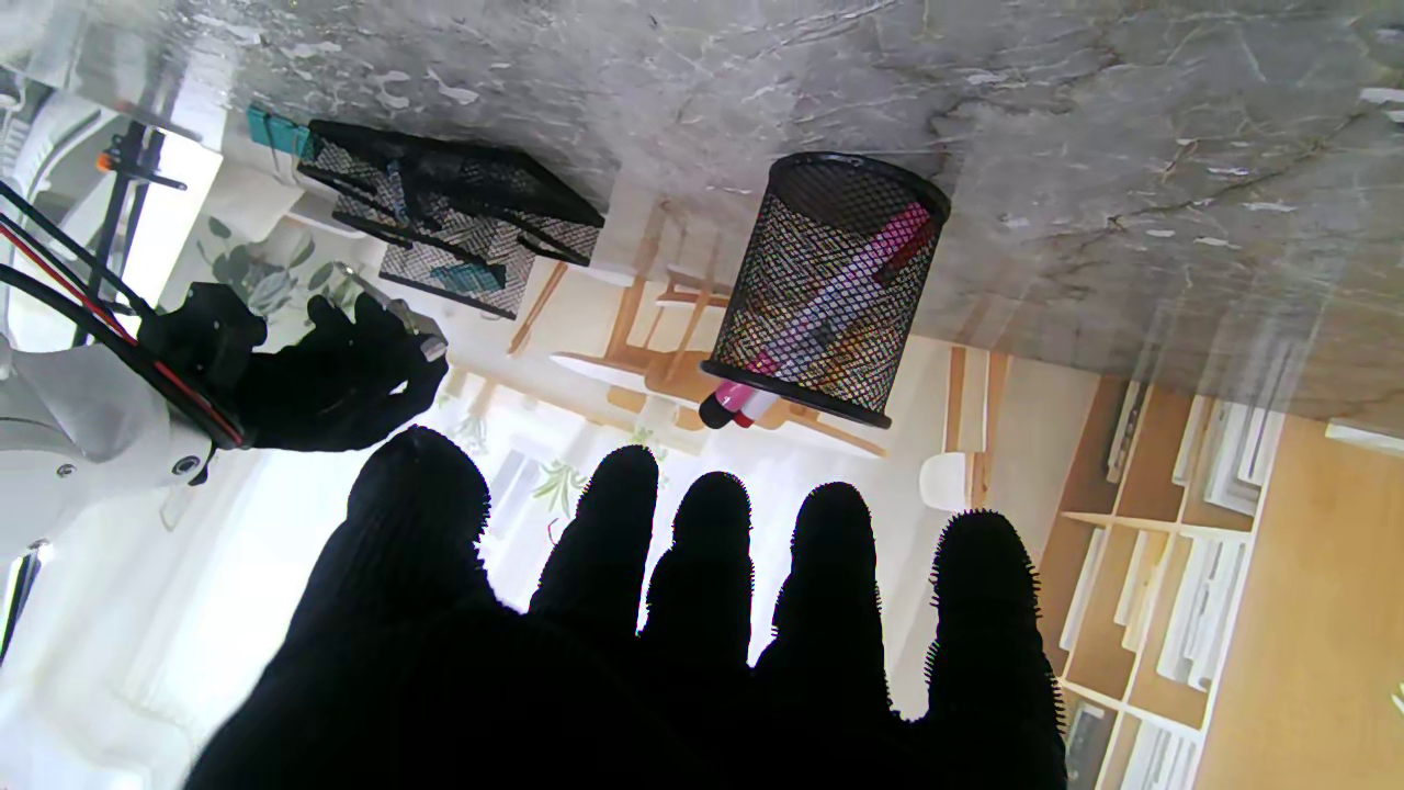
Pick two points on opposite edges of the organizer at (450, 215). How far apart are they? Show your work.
True size ≈ 21.8 cm
Edge pixels: (299, 166), (589, 259)
Apparent size = √((589 − 299)² + (259 − 166)²) = 305 px
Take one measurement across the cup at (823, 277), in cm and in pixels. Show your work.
True size ≈ 7.8 cm
Edge pixels: (746, 254), (916, 306)
Apparent size = √((916 − 746)² + (306 − 254)²) = 178 px
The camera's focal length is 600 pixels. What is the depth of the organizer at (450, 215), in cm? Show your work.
Distance = focal length × true size ÷ apparent size = 600 × 21.8 ÷ 305 = 42.9 cm
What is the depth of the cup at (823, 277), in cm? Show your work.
Distance = focal length × true size ÷ apparent size = 600 × 7.8 ÷ 178 = 26.3 cm
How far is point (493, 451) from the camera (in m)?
0.743
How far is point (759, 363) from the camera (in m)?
0.252
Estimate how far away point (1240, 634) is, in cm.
37.4
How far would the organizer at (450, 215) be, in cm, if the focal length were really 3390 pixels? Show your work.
Distance = focal length × true size ÷ apparent size = 3390 × 21.8 ÷ 305 = 242.3 cm
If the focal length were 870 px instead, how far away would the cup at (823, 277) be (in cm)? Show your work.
Distance = focal length × true size ÷ apparent size = 870 × 7.8 ÷ 178 = 38.1 cm
